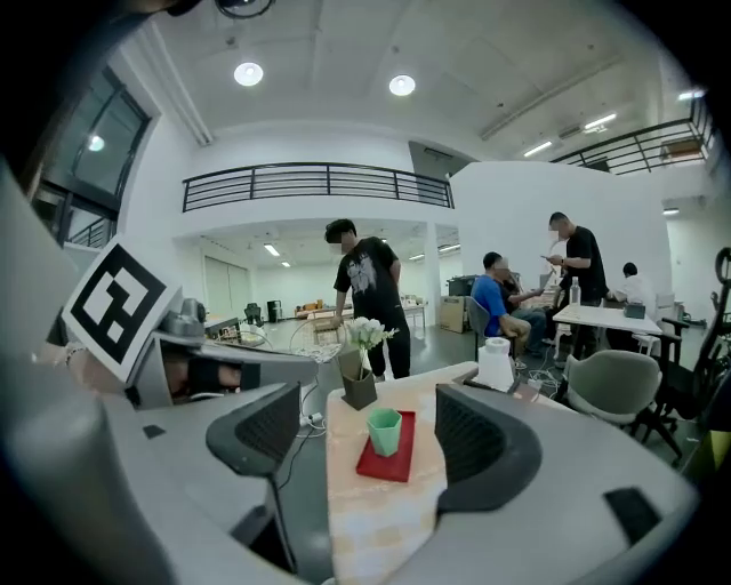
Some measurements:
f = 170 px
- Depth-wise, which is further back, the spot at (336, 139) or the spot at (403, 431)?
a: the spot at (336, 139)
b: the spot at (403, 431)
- a
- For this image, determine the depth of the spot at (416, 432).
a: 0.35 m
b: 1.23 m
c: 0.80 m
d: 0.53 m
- a
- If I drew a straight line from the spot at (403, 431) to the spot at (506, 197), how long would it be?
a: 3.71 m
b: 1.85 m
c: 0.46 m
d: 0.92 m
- a
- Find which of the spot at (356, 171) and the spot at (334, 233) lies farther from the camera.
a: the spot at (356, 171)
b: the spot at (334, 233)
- a
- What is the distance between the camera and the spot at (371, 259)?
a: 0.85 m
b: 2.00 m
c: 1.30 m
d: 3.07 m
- c
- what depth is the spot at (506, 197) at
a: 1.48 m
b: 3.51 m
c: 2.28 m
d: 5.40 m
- c
